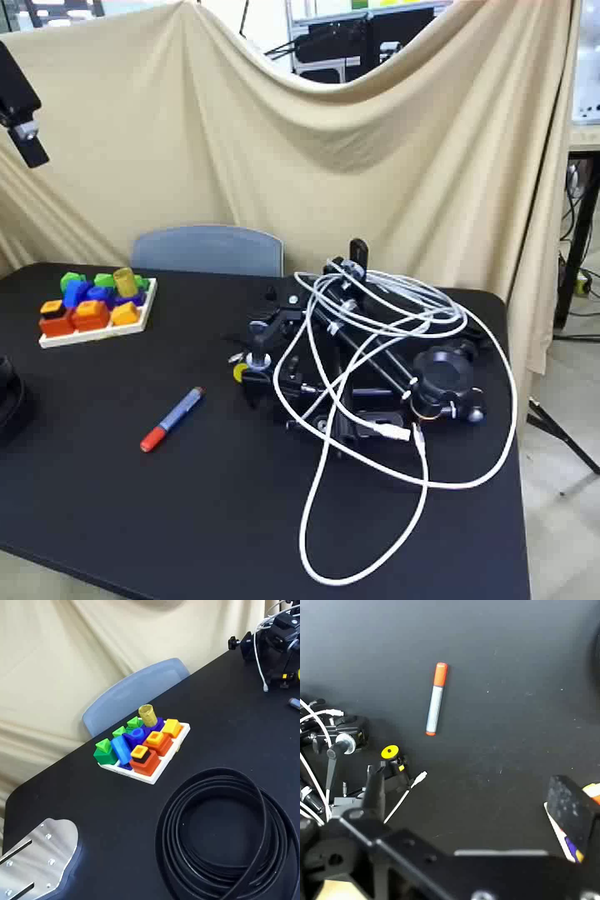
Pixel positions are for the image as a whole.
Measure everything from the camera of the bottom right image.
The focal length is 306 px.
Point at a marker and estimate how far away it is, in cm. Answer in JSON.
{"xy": [437, 699], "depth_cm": 54.6}
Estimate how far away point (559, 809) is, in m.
0.15
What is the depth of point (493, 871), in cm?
8.9
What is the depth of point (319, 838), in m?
0.11
